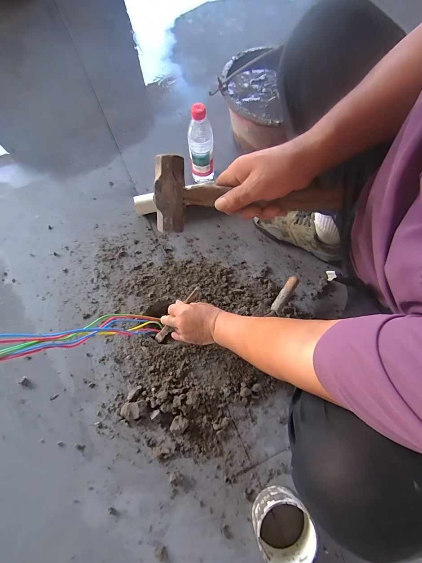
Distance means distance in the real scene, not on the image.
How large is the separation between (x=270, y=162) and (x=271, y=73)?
623 mm

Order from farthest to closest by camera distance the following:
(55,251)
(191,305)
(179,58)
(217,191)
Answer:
1. (179,58)
2. (55,251)
3. (191,305)
4. (217,191)

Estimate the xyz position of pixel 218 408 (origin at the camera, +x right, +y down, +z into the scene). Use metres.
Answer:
(0.017, 0.290, 0.606)

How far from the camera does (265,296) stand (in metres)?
0.679

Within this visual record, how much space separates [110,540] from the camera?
0.543 meters

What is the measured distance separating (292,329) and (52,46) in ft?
4.268

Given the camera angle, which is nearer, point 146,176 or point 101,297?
point 101,297

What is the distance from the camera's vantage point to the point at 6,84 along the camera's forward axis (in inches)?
34.94

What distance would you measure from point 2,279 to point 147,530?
688mm

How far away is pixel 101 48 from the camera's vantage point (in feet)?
3.042

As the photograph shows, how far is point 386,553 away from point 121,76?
128.3cm

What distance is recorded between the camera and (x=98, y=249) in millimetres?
727

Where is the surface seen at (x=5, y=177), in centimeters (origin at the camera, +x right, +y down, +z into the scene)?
(-62.3, -31.5, 80.5)

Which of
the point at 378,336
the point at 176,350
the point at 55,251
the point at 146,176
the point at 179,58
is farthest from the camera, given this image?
the point at 179,58

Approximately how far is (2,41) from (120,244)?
2.878 feet

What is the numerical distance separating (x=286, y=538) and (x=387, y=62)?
0.826 metres

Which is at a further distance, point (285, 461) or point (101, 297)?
point (101, 297)

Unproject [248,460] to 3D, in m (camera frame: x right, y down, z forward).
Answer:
(0.082, 0.393, 0.582)

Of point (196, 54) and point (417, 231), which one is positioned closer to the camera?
point (417, 231)

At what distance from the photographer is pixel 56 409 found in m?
0.616

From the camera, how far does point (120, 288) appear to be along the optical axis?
27.38 inches

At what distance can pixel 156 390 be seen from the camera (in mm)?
615

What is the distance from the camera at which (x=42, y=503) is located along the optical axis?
0.561m
